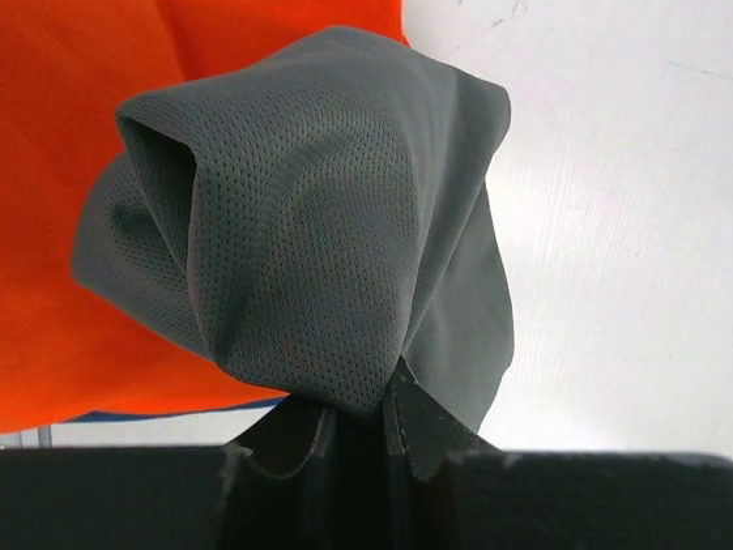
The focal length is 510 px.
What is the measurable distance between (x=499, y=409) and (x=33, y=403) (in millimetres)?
331

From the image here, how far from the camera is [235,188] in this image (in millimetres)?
94

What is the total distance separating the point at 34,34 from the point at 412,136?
14.7 cm

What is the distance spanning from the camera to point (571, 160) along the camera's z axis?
36.8 cm

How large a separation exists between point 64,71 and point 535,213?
29.8 centimetres

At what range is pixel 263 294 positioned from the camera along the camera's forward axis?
0.331 feet

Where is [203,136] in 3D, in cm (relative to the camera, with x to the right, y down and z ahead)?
(-3.0, -2.5, 9.4)

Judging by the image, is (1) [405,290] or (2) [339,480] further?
(1) [405,290]

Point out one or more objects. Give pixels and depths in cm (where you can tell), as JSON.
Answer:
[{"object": "blue t-shirt", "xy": [115, 417]}, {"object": "dark grey t-shirt", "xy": [312, 237], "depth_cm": 10.4}, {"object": "folded bright orange t-shirt", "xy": [39, 170], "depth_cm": 18.7}]

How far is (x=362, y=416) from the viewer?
0.10 m

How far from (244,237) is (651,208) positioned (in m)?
0.39

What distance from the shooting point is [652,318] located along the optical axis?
0.43 metres

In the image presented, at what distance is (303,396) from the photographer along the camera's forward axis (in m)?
0.10

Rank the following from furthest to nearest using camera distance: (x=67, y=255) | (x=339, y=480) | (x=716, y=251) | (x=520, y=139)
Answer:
(x=716, y=251) > (x=520, y=139) > (x=67, y=255) > (x=339, y=480)

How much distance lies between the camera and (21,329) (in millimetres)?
197

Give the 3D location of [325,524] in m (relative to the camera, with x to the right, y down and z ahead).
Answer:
(-0.005, 0.032, 0.064)

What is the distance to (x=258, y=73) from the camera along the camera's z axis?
4.43 inches

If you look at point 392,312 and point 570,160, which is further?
point 570,160
